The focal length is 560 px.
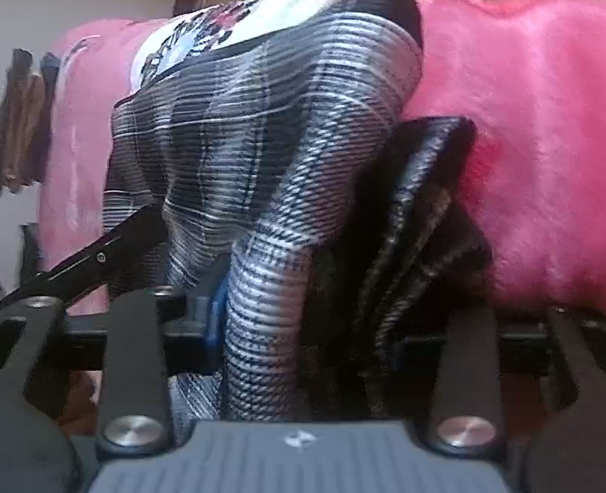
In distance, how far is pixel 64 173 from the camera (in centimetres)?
69.6

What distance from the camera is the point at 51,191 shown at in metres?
0.853

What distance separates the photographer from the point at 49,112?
3.011 ft

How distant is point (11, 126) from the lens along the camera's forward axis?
911 millimetres

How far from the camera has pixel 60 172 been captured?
0.739m

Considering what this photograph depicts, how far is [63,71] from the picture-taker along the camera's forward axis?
0.818 m

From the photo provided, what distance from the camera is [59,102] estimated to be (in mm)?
834

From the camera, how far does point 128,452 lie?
59 mm
